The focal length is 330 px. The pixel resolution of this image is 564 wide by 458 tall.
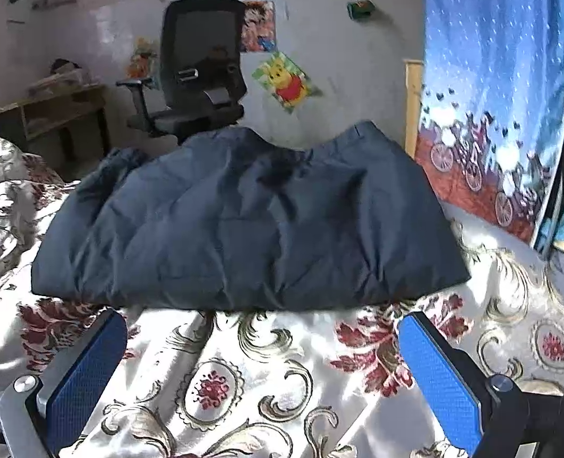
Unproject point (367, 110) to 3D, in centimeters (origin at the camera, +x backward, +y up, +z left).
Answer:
(-221.7, 85.8, -63.5)

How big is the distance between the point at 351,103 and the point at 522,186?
5.491 feet

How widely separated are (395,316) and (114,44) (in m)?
2.19

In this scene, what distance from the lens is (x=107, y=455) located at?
179 millimetres

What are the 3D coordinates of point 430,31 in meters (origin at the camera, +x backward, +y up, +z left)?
(-0.933, 0.705, -0.552)

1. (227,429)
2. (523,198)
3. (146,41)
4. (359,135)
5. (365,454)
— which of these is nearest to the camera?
(365,454)

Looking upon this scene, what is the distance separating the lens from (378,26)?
1.93 metres

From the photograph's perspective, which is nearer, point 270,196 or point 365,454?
point 365,454

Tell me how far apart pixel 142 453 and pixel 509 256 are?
0.42m

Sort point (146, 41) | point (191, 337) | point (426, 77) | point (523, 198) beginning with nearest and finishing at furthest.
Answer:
point (191, 337)
point (523, 198)
point (426, 77)
point (146, 41)

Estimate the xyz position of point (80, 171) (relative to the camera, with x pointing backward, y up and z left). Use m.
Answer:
(-1.540, 0.317, 1.113)

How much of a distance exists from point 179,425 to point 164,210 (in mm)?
229

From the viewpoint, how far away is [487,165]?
85.2 centimetres

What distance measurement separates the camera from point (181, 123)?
4.032 feet

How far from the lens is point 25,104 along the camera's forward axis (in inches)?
32.84

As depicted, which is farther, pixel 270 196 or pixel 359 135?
pixel 359 135

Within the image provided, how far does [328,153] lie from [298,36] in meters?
1.81

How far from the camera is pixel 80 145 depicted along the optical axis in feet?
6.12

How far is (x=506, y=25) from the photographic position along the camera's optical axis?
625mm

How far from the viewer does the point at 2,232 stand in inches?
16.50

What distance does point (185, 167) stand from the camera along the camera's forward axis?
395mm

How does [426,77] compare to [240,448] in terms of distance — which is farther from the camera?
[426,77]

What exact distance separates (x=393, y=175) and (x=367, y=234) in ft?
0.31
